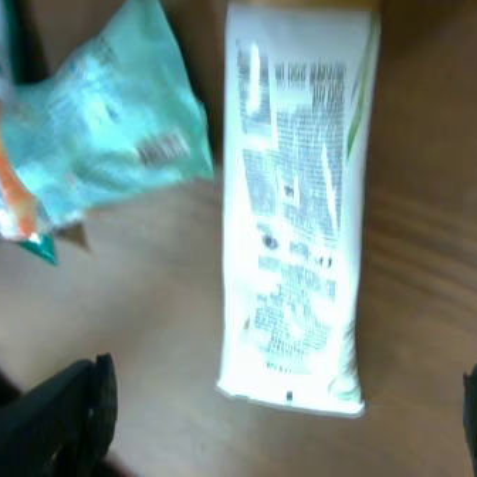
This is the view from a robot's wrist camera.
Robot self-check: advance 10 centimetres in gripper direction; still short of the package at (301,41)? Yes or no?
no
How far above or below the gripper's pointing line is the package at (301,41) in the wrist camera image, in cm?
up by 6
